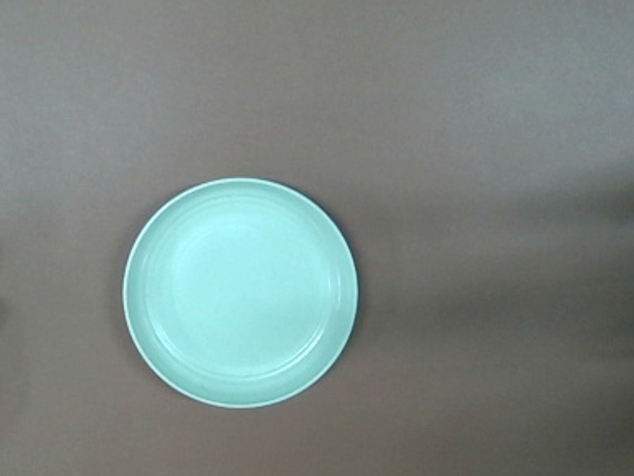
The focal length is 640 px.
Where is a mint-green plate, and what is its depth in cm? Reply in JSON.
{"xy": [241, 275], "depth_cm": 56.0}
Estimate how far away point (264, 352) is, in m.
0.57
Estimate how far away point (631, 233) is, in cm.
55.4
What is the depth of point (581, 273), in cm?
56.1
